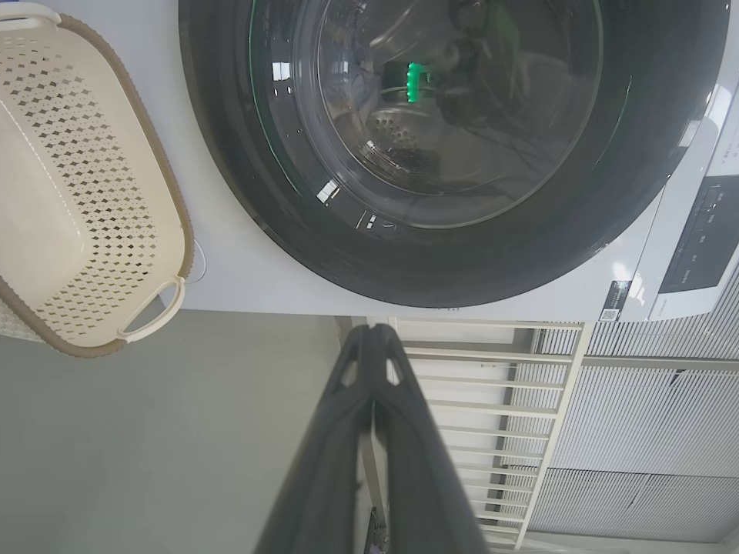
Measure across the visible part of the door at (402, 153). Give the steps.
Actual span ≈ 42.0 cm
Edges: (212, 153), (682, 153)
Span in the image = 682 - 212 = 470 px
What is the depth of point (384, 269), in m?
0.423
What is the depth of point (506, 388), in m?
1.776
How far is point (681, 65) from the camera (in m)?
0.265
